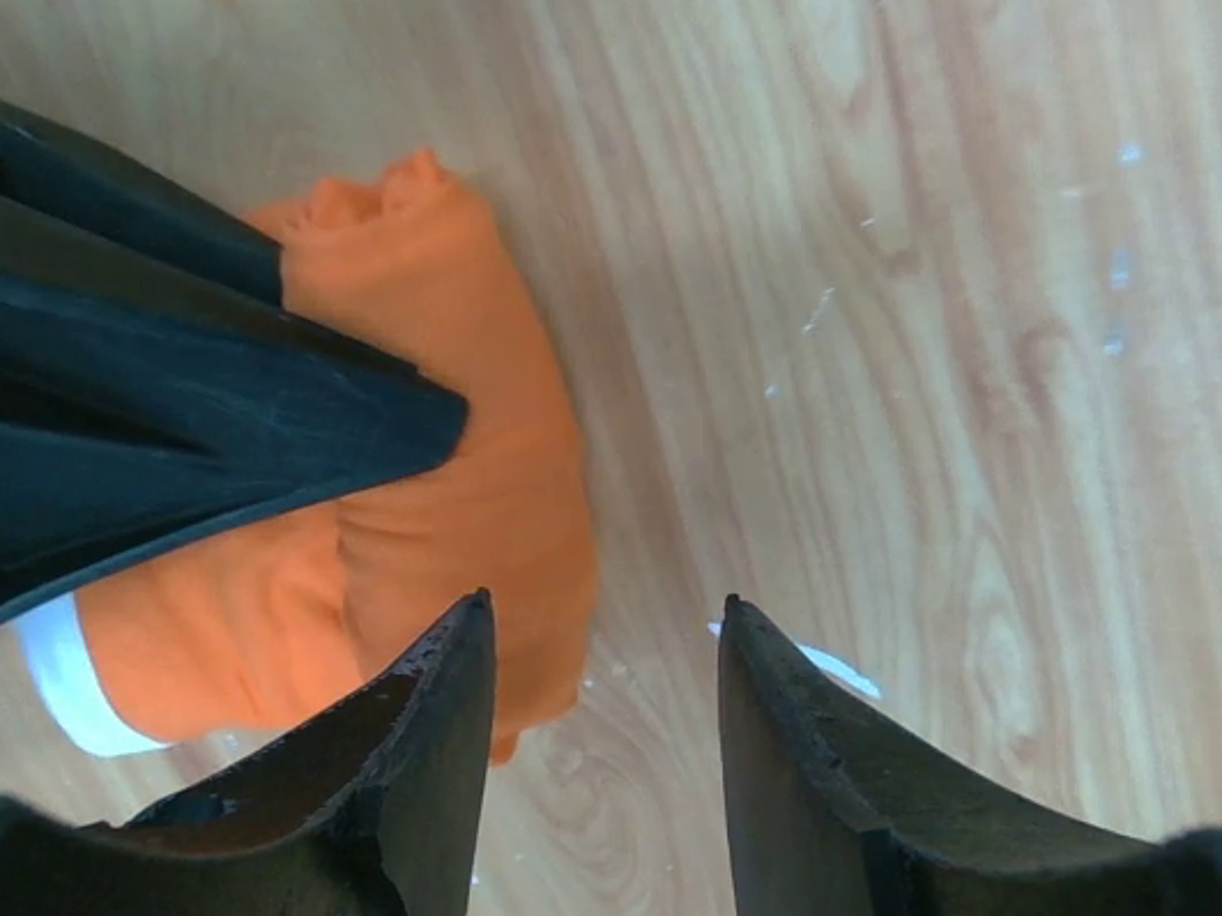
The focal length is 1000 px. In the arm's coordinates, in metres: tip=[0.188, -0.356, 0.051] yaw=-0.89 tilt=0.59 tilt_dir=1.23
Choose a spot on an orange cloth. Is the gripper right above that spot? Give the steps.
Orange cloth: at (235, 634)
Spot straight below the gripper: (679, 516)
Gap right in the image: about -0.079 m
Gap up in the image: about -0.026 m
Image right, in the arm's axes = (cos(yaw), sin(yaw)) = (cos(-0.89), sin(-0.89)) = (0.629, -0.777)
Image up, in the arm's axes = (-sin(yaw), cos(yaw)) = (0.777, 0.629)
Move = gap right * image right + gap up * image up = -0.079 * (0.629, -0.777) + (-0.026) * (0.777, 0.629) = (-0.070, 0.045) m
Goal = tip + move = (0.188, -0.356) + (-0.070, 0.045) = (0.118, -0.311) m
Length of the move = sqrt((-0.070)^2 + 0.045^2) = 0.083 m
Lined up (within 0.02 m)? 0.083 >= 0.02, so no
